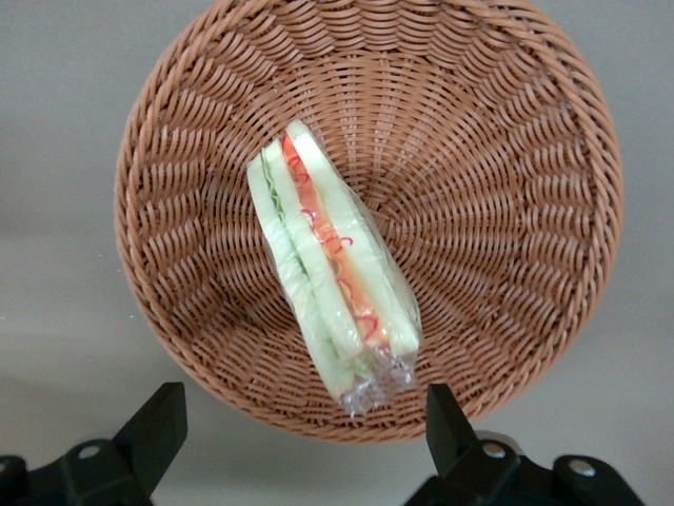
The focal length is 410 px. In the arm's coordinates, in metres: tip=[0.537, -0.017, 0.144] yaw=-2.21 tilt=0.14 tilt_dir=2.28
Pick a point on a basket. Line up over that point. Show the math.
Basket: at (459, 113)
Where the gripper would land: (314, 357)
Gap right in the image ~ 0.085 m
Gap up in the image ~ 0.108 m
Image right, in the arm's axes = (cos(yaw), sin(yaw)) = (cos(-2.21), sin(-2.21)) = (-0.597, -0.803)
Image up, in the arm's axes = (-sin(yaw), cos(yaw)) = (0.803, -0.597)
Move = gap right * image right + gap up * image up = 0.085 * (-0.597, -0.803) + 0.108 * (0.803, -0.597) = (0.036, -0.133) m
New position = tip + move = (0.537, -0.017) + (0.036, -0.133) = (0.573, -0.150) m
Length of the move = sqrt(0.036**2 + (-0.133)**2) = 0.138 m
Already lined up (within 0.02 m)? 0.138 >= 0.02, so no
